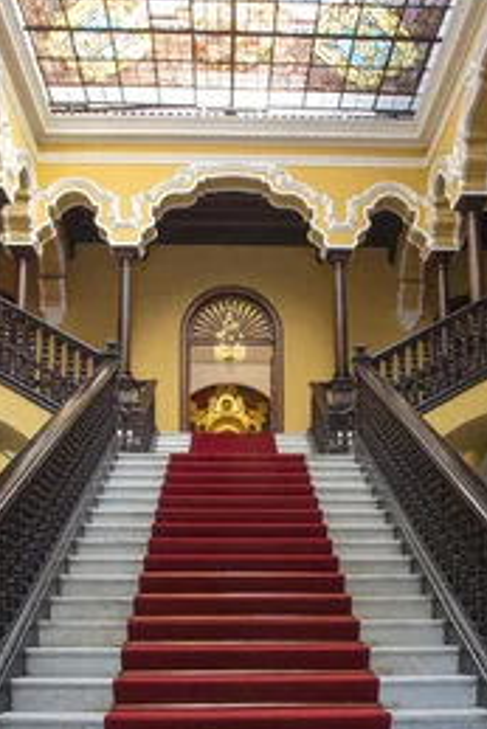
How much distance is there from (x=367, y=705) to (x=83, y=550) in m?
2.49

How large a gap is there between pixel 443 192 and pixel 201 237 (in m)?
4.51

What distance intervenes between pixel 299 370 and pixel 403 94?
4380 mm

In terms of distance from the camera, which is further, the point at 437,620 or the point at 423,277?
the point at 423,277

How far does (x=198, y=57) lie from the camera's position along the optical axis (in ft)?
38.4

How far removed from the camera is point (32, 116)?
12157 mm

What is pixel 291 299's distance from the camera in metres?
14.6

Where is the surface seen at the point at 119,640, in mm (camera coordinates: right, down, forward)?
(-653, 1455, 4220)

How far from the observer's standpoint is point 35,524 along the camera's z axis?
4572 millimetres

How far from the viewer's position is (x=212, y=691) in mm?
3651

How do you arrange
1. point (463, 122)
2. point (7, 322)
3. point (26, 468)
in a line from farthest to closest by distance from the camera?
point (463, 122) > point (7, 322) > point (26, 468)

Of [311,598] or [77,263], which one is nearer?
[311,598]

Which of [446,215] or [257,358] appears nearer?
[446,215]

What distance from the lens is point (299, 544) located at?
18.0ft

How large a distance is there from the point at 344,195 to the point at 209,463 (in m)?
6.16

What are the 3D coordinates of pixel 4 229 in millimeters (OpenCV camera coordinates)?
(-3196, -1717, 11740)

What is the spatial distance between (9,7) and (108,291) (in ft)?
16.6

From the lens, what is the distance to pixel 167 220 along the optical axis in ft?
46.9

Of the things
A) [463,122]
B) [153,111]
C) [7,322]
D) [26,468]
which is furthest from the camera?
[153,111]

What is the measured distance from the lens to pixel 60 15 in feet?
36.5

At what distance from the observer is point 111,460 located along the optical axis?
764cm

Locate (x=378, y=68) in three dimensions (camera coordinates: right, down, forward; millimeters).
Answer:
(1816, -3825, 11949)

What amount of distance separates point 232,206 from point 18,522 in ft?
33.8
